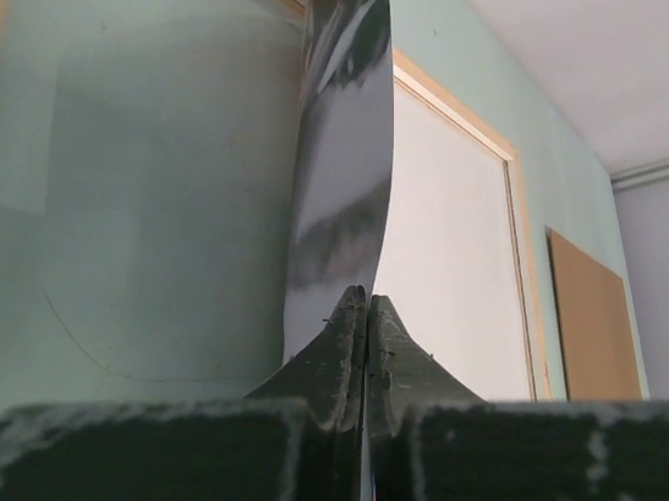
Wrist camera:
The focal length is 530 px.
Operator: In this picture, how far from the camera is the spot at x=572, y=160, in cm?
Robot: 71.8 centimeters
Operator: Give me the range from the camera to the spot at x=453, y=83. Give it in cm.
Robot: 46.2 centimeters
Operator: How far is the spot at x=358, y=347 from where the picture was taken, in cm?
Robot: 10.5 centimeters
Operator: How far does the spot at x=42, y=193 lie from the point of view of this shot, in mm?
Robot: 184 millimeters
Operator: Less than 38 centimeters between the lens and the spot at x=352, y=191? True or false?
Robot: true
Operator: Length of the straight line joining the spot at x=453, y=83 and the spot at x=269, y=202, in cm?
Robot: 27.4 centimeters
